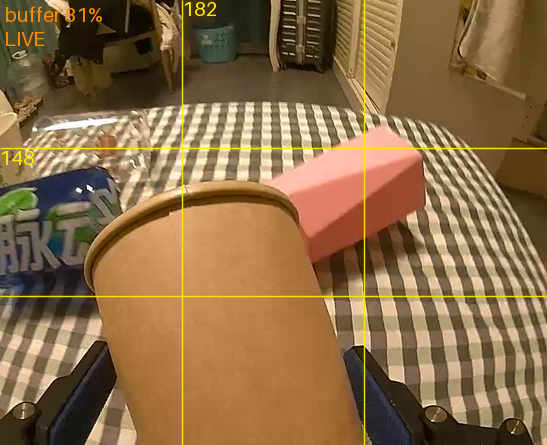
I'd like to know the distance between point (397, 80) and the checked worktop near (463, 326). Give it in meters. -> 1.002 m.
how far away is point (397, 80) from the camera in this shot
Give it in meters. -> 0.946 m.
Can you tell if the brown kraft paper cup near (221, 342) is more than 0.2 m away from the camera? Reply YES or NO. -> NO.
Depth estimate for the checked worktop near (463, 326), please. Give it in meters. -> 0.163 m.
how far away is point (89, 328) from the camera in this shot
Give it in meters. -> 0.153 m.
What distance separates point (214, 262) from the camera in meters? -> 0.084 m.
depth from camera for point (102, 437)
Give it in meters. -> 0.110 m.
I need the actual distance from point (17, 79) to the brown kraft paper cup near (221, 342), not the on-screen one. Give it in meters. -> 2.757 m.
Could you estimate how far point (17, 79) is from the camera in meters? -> 1.672 m.
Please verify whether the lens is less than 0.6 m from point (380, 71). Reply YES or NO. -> NO.
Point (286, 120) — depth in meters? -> 0.325 m.
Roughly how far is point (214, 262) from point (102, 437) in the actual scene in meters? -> 0.114 m.
